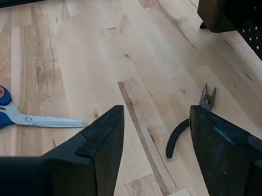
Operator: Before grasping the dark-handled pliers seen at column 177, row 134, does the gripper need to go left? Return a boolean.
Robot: False
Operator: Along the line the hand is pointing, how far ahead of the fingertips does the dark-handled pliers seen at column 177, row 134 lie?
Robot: ~6.8 inches
